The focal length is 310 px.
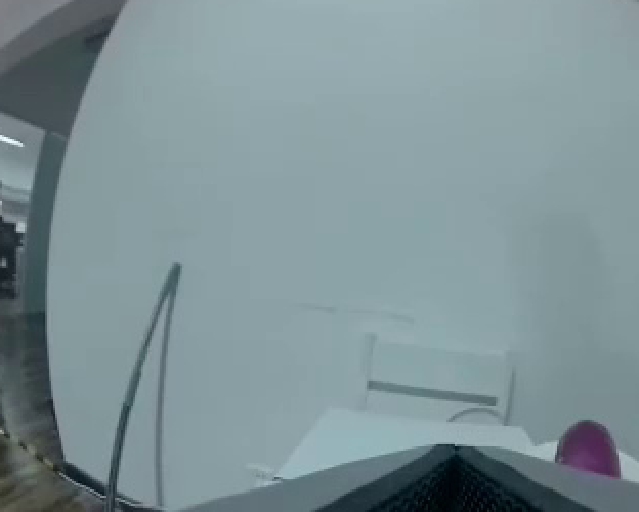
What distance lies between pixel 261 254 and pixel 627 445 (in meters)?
1.118

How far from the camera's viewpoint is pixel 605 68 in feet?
1.876

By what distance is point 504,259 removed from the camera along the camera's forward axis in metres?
0.624

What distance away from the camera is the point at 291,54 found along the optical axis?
0.874m

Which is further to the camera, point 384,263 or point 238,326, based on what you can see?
point 238,326

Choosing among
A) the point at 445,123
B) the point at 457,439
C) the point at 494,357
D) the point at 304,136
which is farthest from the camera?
the point at 304,136

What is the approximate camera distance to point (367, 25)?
0.811 meters

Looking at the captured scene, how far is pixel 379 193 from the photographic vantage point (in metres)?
0.743

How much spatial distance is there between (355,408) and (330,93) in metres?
0.806

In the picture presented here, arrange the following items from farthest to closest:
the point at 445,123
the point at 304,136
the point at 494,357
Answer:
the point at 304,136 > the point at 445,123 > the point at 494,357

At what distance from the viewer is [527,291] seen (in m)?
0.596

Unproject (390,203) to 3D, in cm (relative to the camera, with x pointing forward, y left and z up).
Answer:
(73.2, -16.1, 12.7)

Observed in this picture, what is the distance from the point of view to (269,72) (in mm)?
889

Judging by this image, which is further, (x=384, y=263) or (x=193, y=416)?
(x=193, y=416)

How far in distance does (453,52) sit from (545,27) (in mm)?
308

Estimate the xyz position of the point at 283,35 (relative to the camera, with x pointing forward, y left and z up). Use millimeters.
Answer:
(893, 150, 650)

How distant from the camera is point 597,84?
57.8 cm

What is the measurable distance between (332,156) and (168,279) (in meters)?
0.561

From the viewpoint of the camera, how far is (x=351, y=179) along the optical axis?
2.530 ft

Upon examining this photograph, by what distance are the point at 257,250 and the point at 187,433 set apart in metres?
0.577

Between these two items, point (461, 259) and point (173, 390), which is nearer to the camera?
point (461, 259)

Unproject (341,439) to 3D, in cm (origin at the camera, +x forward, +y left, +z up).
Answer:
(52.5, -1.9, -33.3)

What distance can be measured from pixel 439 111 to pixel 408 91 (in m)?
0.100
